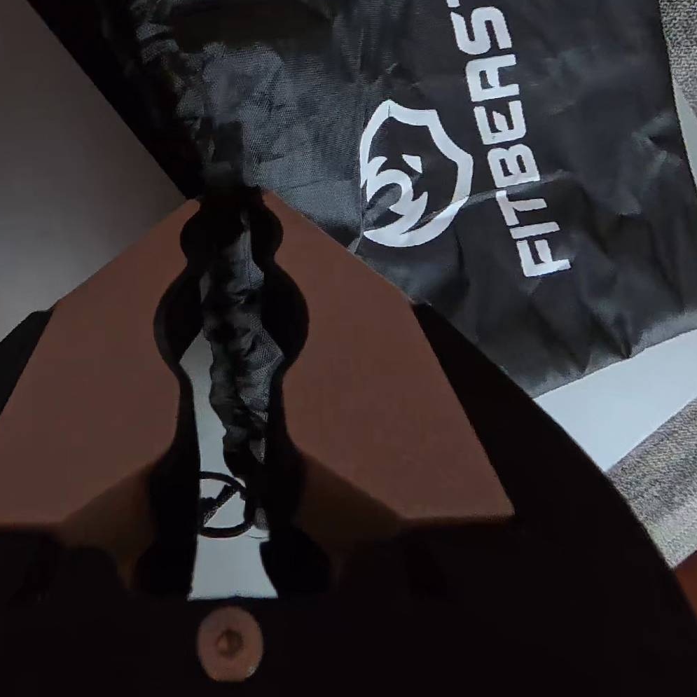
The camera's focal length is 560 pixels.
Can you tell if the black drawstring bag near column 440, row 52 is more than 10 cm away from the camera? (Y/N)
Y
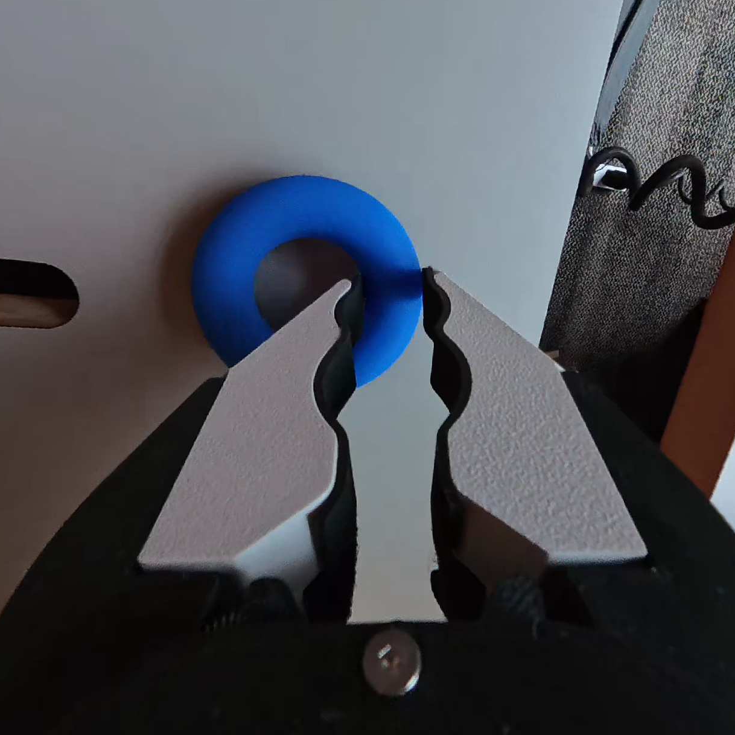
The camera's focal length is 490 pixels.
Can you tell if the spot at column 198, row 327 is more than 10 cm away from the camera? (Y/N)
Y
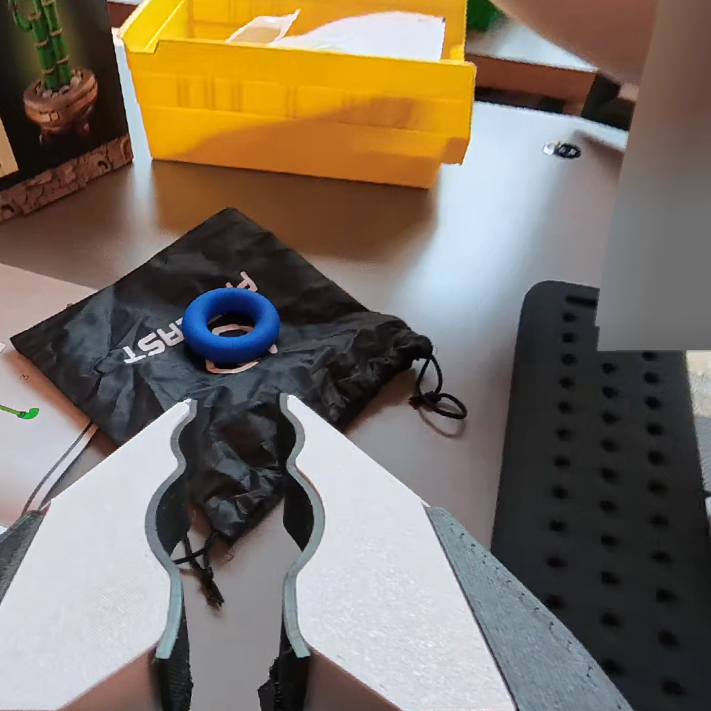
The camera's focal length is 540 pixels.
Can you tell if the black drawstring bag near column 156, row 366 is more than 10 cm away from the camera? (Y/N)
Y
